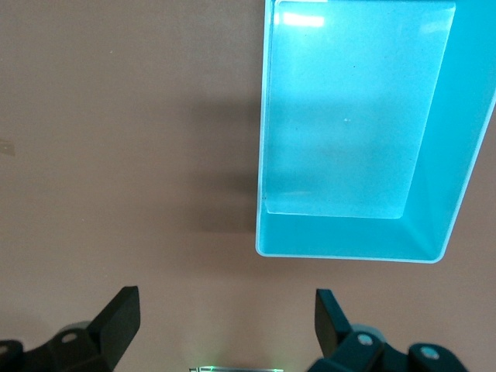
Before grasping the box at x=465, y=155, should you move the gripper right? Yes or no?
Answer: yes
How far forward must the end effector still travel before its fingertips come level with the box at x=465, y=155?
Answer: approx. 0.185 metres
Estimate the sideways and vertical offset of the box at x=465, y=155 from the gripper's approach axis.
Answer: 0.260 metres right, 0.075 metres up
